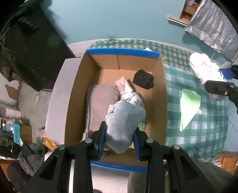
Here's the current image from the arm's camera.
Which is nearer to us in this shot, the grey knit at (x=125, y=123) or the box at (x=123, y=52)? Reply in plain English.

The grey knit is closest.

the depth at the spot at pixel (x=58, y=97)? Reply in plain English.

The depth is 32.6 centimetres.

Based on this photo, what's the distance between the spot at pixel (x=196, y=97) and the box at (x=123, y=52)? Reply in plain English.

About 33.8 centimetres.

Which sits in front relative to the camera, the spot at pixel (x=55, y=102) or the spot at pixel (x=46, y=78)? Reply in plain English.

The spot at pixel (x=55, y=102) is closer to the camera.

What's the depth to the spot at pixel (x=194, y=99)? Reply in plain English.

27.4 centimetres, roughly.

